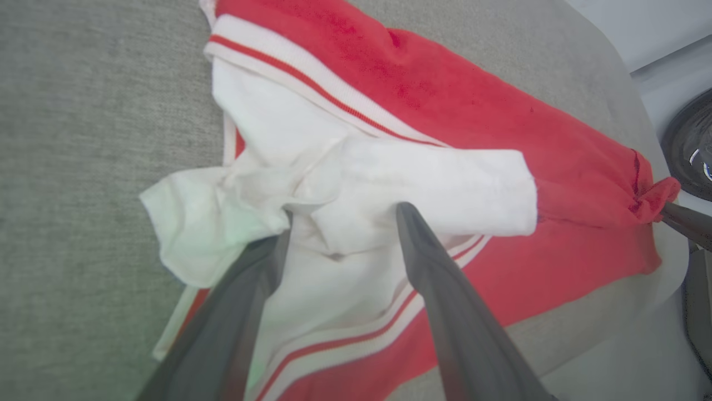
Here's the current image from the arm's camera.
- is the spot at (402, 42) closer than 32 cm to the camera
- Yep.
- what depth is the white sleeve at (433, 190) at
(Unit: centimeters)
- 11.9 cm.
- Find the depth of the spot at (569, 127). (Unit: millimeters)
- 227 mm.
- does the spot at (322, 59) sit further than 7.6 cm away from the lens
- Yep.
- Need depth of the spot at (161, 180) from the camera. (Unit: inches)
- 3.8 in.
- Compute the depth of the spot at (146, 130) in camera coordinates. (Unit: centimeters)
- 9.7 cm.
